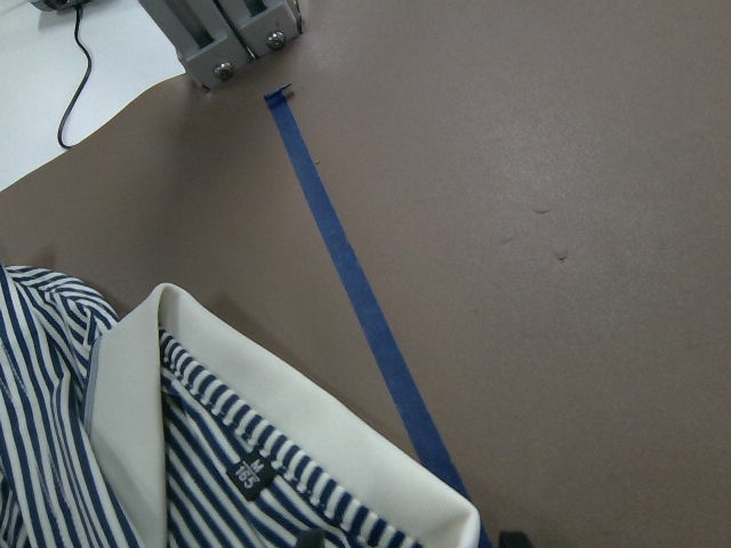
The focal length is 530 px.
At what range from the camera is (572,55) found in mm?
234

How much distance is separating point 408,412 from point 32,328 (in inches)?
7.56

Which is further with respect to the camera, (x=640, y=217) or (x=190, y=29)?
(x=190, y=29)

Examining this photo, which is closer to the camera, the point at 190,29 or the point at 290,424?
the point at 290,424

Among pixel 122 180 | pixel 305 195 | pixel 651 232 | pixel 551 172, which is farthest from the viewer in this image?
pixel 122 180

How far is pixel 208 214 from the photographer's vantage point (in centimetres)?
26.5

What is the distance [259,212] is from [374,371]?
0.330ft

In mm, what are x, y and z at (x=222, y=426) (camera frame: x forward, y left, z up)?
(200, 55, -58)

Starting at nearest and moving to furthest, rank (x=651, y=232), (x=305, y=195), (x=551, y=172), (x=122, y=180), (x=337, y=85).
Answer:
(x=651, y=232) < (x=551, y=172) < (x=305, y=195) < (x=337, y=85) < (x=122, y=180)

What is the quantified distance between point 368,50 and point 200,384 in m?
0.187

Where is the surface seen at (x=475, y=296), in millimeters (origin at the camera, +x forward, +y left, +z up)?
(201, -41, -9)

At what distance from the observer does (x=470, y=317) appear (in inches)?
7.81

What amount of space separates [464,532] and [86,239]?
9.58 inches

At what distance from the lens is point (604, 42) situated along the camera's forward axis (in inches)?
9.12

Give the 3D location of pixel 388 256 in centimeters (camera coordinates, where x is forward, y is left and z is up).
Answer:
(22.1, -0.9, 0.7)

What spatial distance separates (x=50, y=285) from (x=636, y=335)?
10.72 inches

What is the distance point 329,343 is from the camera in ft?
0.697

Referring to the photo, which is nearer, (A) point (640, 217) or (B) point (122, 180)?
(A) point (640, 217)

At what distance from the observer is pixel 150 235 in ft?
0.892

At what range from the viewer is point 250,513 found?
0.185 metres

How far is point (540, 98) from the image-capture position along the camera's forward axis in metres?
0.230

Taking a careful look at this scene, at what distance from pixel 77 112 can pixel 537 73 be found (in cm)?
48.3

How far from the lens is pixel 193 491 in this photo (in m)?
0.196
